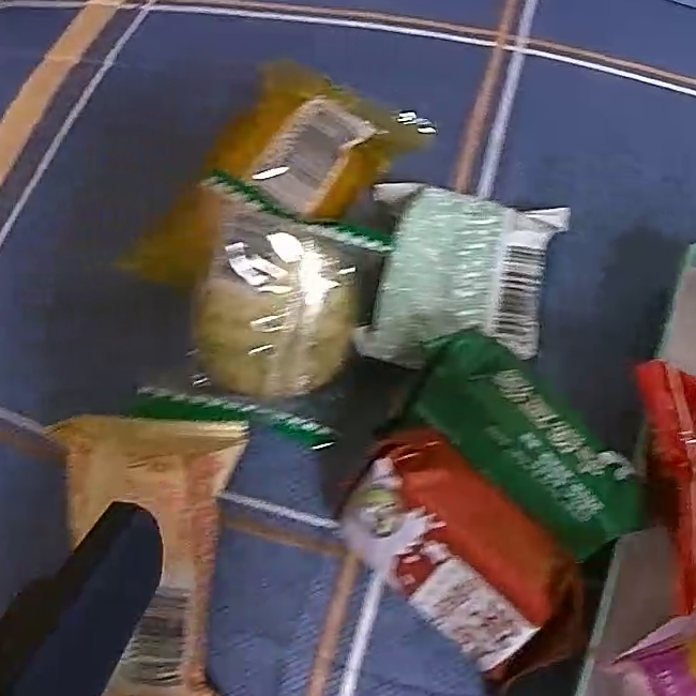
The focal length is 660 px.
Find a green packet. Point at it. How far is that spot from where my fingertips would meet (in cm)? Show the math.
Where the fingertips would meet: at (430, 491), depth ~ 13.1 cm
Green packet: at (519, 435), depth ~ 17.4 cm
Ahead = object depth - fingertip depth = 17.4 - 13.1 = 4.3 cm
Right of the fingertips ~ 2.4 cm
Down from the fingertips ~ -0.4 cm
Straight-line distance = sqrt(ahead**2 + right**2 + down**2) = sqrt(4.3**2 + 2.4**2 + (-0.4)**2) = 4.9 cm
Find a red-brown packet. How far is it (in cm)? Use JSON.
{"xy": [489, 579], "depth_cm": 16.1}
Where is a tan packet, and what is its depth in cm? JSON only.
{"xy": [168, 468], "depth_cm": 18.1}
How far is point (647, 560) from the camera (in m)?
0.197
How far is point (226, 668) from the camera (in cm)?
18.4
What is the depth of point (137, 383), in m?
0.222
